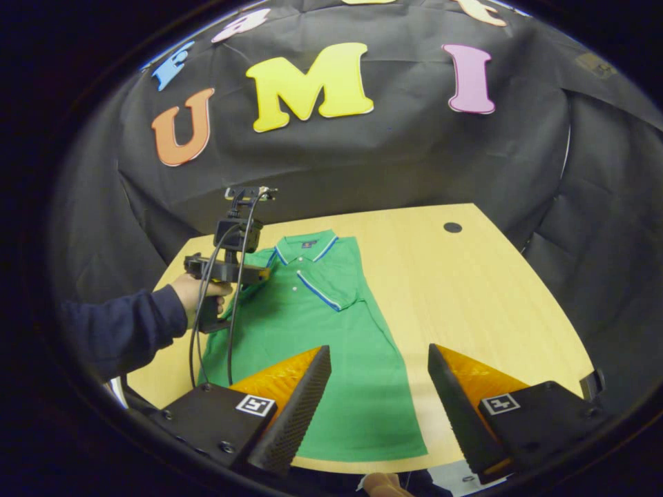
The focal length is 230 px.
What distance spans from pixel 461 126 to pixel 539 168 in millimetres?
366

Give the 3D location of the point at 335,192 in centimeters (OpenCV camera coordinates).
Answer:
(0.9, -19.9, 67.7)

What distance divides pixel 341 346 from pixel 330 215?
1.663ft

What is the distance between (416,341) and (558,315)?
316 mm

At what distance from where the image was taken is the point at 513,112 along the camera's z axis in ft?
1.246

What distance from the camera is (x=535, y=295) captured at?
0.304 m

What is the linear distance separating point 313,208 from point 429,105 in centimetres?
51.2

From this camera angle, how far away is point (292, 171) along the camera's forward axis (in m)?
0.636

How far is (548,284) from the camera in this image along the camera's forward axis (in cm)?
60.2

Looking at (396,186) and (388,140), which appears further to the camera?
(396,186)

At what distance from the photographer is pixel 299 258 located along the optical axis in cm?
57.0

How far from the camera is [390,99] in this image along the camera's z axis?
18.15 inches

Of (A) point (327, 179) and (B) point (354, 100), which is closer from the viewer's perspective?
(B) point (354, 100)

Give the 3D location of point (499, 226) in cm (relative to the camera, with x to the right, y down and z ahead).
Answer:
(63.8, -10.6, 67.3)

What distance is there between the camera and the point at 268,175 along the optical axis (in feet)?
2.126

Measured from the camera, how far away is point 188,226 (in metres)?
0.781

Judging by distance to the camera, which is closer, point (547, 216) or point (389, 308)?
point (389, 308)

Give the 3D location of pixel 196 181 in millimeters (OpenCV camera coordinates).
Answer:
(-500, -266, 656)

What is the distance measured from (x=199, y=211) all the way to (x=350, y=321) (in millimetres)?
721

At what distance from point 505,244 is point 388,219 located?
35.8 cm

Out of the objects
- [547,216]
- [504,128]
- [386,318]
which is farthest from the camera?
[547,216]

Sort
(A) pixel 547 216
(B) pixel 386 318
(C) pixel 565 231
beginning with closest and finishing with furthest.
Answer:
(B) pixel 386 318 < (C) pixel 565 231 < (A) pixel 547 216

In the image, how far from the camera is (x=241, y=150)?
0.592m
